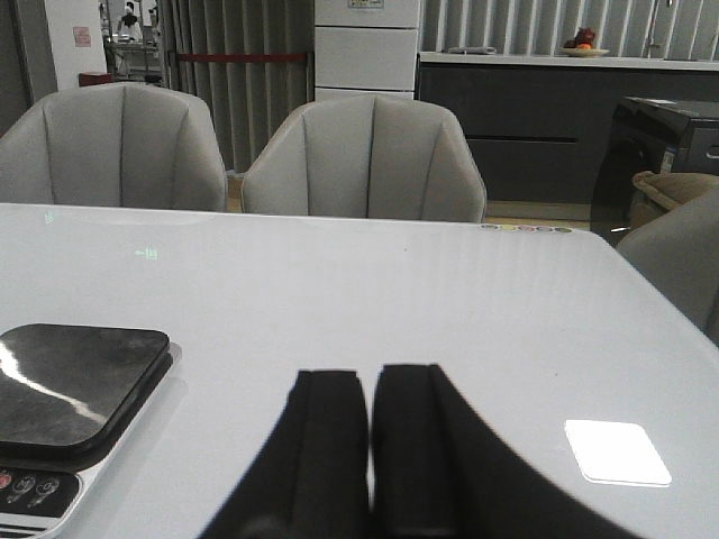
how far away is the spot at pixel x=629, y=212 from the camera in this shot 172.7cm
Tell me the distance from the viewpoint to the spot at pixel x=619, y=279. 69.1cm
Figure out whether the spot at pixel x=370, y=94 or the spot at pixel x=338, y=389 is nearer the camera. the spot at pixel x=338, y=389
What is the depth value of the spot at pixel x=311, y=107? 116.3cm
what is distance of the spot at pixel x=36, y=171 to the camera 112.1cm
